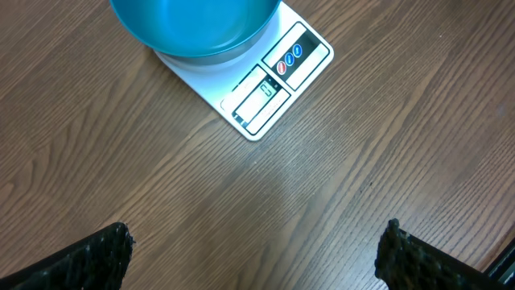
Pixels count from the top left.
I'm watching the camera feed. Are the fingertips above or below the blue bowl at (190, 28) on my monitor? Below
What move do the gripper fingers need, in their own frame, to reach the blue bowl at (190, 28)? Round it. Left by 8 centimeters, then up by 6 centimeters, then forward by 26 centimeters
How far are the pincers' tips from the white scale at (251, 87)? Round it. 24 centimeters
